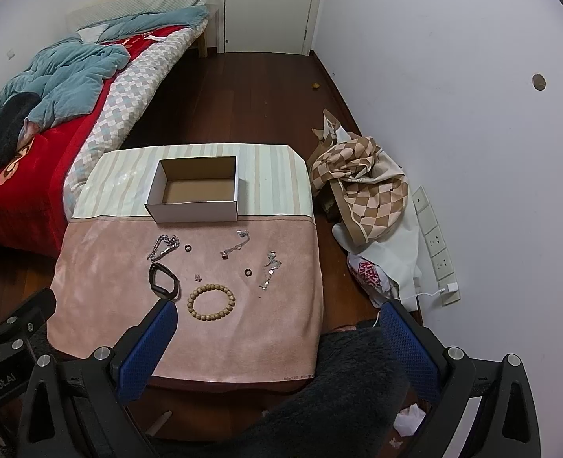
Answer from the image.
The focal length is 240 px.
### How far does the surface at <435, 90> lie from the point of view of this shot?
From the viewpoint of this photo, the surface at <435, 90> is 62.7 cm away.

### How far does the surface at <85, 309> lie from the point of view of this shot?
From the viewpoint of this photo, the surface at <85, 309> is 34.5 cm away.

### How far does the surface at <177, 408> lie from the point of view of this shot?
From the viewpoint of this photo, the surface at <177, 408> is 60.1 cm away.

